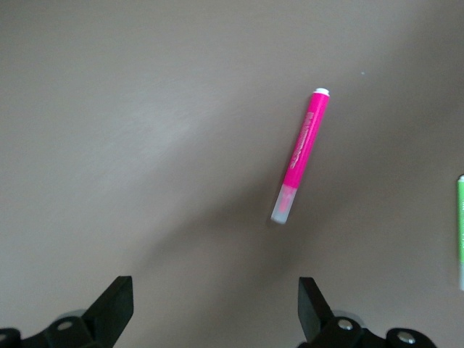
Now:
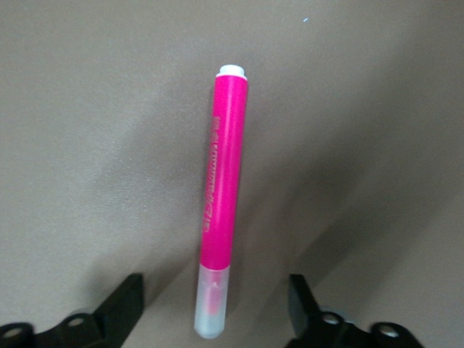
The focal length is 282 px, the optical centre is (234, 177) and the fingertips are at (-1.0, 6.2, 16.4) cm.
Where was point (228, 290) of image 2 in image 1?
[293, 201]
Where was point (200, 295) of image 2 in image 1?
[278, 200]
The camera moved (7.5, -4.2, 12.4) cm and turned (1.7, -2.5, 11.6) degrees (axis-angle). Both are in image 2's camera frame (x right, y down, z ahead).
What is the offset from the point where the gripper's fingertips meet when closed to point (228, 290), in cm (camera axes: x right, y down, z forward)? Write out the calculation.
Match in image 1: (293, 201)
Lens distortion: small
Corrected for the turn = (293, 201) rotated by (-1.7, 2.5, -11.6) degrees = (311, 196)
Parallax in y = 196 − 290 = -94 px
Pixels from centre = 196 − 177 = 19 px
Depth = (focal length × move down − pixels from centre × move ahead) ÷ parallax = (282 × (-4.2) − 19 × 12.4) ÷ (-94) = (-1184.4 − 235.6) ÷ (-94) = -1420 ÷ (-94) = 15.1 cm
Right of the camera = (x − centre x) × depth ÷ focal length = (228 − 234) × 15.1 ÷ 282 = -0.3 cm
Down from the camera = (y − centre y) × depth ÷ focal length = (290 − 177) × 15.1 ÷ 282 = 6.1 cm
Offset = (right, down, depth) − fingertips = (-0.3, 6.1, 15.1) − (-1.0, 6.2, 16.4) = (0.7, -0.1, -1.3) cm
If I closed now, would that point be between the fingertips? yes
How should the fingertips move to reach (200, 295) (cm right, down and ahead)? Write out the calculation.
Match in image 1: (278, 200)
Lens distortion: small
Corrected for the turn = (278, 200) rotated by (-1.7, 2.5, -11.6) degrees = (295, 198)
Parallax in y = 198 − 295 = -97 px
Pixels from centre = 198 − 177 = 21 px
Depth = (focal length × move down − pixels from centre × move ahead) ÷ parallax = (282 × (-4.2) − 21 × 12.4) ÷ (-97) = (-1184.4 − 260.4) ÷ (-97) = -1444.8 ÷ (-97) = 14.9 cm
Right of the camera = (x − centre x) × depth ÷ focal length = (200 − 234) × 14.9 ÷ 282 = -1.8 cm
Down from the camera = (y − centre y) × depth ÷ focal length = (295 − 177) × 14.9 ÷ 282 = 6.2 cm
Offset = (right, down, depth) − fingertips = (-1.8, 6.2, 14.9) − (-1.0, 6.2, 16.4) = (-0.8, 0.0, -1.5) cm
If I closed now, would that point be between the fingertips? yes
